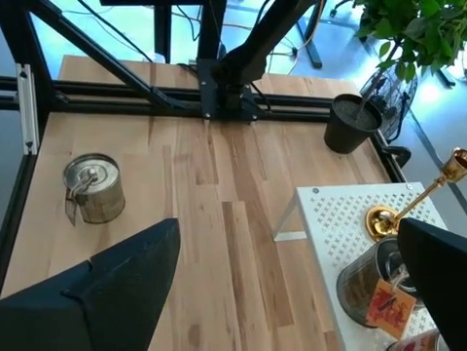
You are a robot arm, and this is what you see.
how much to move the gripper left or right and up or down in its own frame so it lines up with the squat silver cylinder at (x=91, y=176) Shift 269 mm to the left and 108 mm down.
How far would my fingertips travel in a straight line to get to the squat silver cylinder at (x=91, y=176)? It's 445 mm.
